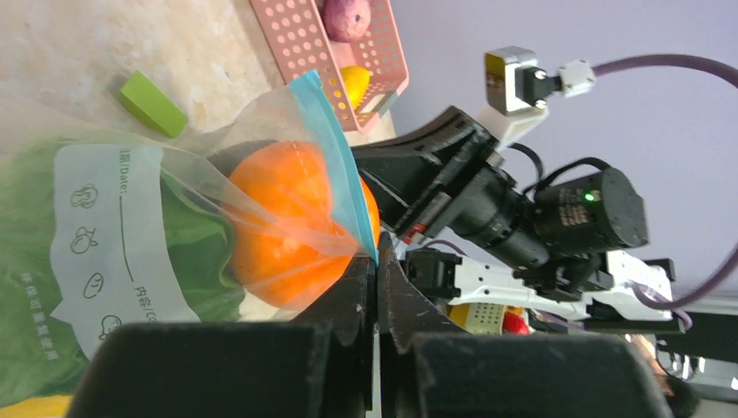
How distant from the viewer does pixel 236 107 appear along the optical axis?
1.303 ft

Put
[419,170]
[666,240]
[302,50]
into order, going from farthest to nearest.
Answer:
[666,240] > [302,50] > [419,170]

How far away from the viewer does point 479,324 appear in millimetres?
872

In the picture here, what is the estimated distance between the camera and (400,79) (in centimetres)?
60.4

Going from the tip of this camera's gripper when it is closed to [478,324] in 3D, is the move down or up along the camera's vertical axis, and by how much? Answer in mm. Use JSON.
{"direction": "down", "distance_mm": 248}

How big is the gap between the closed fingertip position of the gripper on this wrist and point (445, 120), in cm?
16.8

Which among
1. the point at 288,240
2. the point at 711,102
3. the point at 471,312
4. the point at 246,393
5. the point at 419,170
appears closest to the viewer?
the point at 246,393

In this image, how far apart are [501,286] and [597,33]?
1.434 ft

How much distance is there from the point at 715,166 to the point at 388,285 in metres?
0.776

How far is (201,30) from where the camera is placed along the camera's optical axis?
363mm

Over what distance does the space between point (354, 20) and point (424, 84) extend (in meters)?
0.263

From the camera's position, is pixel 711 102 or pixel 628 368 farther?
pixel 711 102

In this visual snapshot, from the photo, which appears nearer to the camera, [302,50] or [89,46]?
[89,46]

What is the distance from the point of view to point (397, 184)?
0.278 meters

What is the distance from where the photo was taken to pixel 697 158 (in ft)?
2.062

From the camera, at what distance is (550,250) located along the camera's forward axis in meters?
0.294

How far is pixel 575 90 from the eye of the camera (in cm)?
25.1

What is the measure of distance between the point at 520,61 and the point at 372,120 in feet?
0.865

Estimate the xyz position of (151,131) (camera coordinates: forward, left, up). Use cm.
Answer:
(31.4, 18.8, 6.6)

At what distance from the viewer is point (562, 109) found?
0.675 metres

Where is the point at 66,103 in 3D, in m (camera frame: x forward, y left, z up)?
(0.262, 0.218, 0.075)

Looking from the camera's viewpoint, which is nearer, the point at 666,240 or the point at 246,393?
the point at 246,393

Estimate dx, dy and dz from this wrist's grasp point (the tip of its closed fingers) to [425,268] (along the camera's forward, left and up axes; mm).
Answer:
(387, -71, -65)

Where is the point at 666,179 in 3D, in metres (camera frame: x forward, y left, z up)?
(0.664, -0.520, 0.052)

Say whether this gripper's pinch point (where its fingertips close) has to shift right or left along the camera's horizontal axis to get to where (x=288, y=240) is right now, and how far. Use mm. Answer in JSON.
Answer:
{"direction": "left", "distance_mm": 36}

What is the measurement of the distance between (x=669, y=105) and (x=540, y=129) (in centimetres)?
19.8
